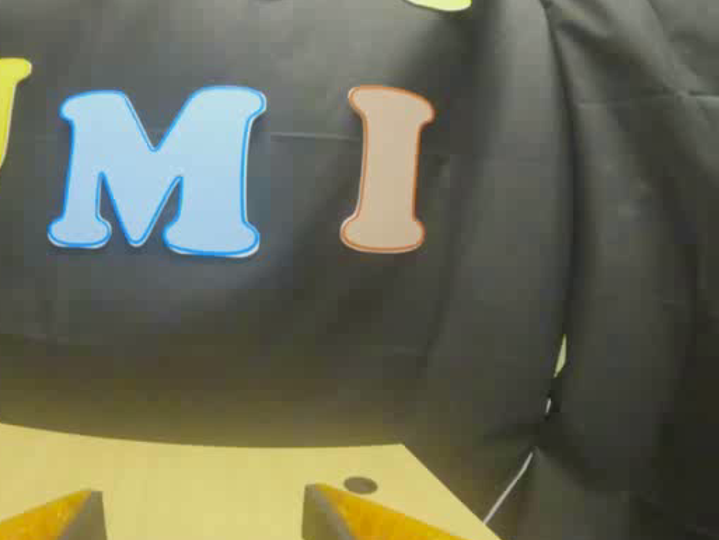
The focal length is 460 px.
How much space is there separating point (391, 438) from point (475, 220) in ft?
1.522

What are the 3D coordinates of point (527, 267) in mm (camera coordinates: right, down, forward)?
(319, -9, 805)

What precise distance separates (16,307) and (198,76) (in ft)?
1.810

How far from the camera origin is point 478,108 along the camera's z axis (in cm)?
80.8

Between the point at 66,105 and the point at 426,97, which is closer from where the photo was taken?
the point at 66,105

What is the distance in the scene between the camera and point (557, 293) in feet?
2.700

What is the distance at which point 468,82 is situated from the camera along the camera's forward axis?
811mm

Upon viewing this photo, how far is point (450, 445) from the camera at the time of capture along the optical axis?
2.648ft

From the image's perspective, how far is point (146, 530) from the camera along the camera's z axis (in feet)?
1.330

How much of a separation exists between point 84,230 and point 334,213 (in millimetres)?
407

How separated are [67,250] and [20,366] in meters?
0.256

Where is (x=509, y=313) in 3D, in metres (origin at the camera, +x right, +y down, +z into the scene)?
(0.282, 0.084, 0.801)

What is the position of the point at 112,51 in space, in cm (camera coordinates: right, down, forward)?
(-38.8, -44.8, 61.7)

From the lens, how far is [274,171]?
27.41 inches

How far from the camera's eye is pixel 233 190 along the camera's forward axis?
668 millimetres

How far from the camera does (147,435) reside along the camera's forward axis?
2.179ft

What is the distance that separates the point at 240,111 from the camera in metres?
0.668

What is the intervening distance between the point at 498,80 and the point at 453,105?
0.421 feet

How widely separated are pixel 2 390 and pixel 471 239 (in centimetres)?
89.5

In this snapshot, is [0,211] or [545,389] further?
[545,389]
